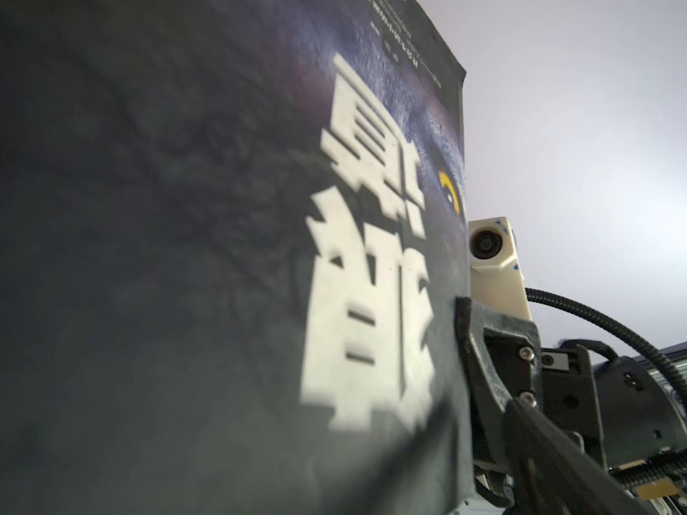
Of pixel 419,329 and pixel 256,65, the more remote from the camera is pixel 419,329.
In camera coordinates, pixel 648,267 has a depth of 0.508 m.
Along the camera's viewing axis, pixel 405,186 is 0.097 m out.
